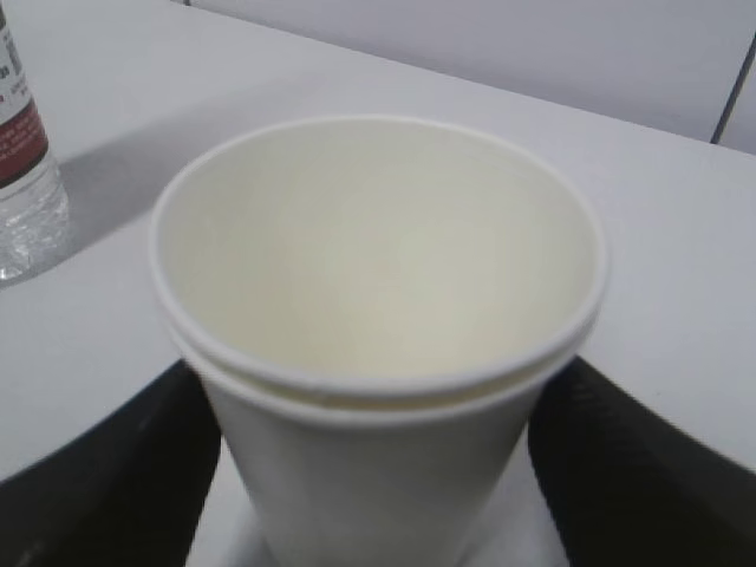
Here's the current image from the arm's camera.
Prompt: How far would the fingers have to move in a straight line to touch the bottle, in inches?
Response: 5.9

